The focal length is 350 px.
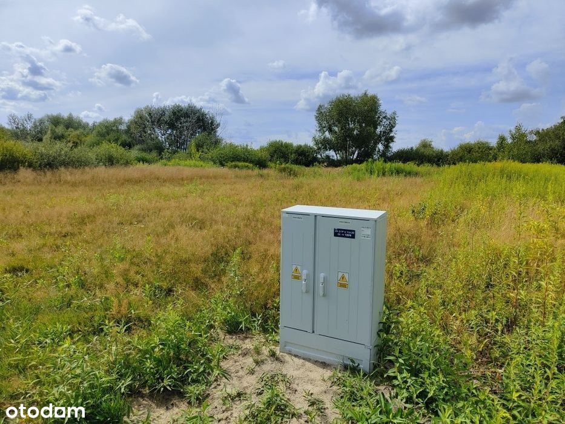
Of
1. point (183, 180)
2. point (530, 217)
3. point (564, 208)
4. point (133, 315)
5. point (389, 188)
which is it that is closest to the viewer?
point (133, 315)

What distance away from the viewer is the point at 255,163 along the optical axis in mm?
28609

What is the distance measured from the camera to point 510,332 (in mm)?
3754

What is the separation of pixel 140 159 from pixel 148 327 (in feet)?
98.3

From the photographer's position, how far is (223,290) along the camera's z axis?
4.87 meters

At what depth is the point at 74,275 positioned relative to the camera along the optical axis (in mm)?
5352

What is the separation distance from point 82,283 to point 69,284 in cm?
24

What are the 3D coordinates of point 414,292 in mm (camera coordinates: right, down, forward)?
(1684, 1024, 4512)

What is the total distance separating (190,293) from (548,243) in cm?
431

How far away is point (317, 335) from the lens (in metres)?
3.39

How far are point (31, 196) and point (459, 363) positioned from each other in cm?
1236

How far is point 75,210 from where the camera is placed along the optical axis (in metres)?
8.78

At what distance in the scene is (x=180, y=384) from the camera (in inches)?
123

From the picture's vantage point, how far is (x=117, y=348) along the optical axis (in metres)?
3.36

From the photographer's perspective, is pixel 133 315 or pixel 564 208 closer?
pixel 133 315

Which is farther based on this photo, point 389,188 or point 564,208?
point 389,188

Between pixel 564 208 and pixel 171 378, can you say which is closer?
pixel 171 378

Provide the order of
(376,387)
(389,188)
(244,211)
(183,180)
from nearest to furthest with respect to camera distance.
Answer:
(376,387)
(244,211)
(389,188)
(183,180)

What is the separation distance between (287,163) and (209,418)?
29.8 m

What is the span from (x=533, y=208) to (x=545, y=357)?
5.33 m

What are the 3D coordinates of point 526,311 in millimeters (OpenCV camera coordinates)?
(2644, 1079, 3830)

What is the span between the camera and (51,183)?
45.1 ft

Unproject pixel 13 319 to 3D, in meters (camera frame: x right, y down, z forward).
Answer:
(-3.21, 1.28, 4.22)
